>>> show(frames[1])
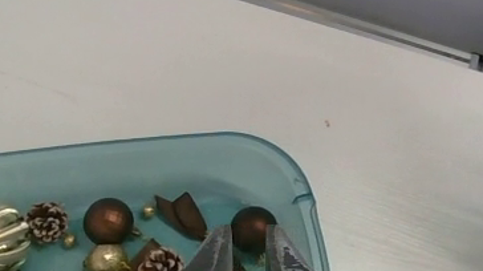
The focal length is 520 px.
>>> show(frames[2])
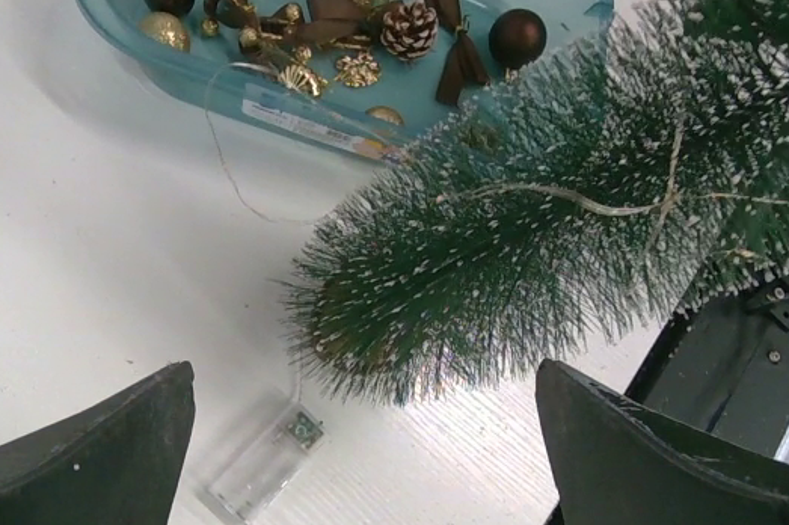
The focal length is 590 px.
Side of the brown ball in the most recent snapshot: right.
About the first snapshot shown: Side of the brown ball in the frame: left.
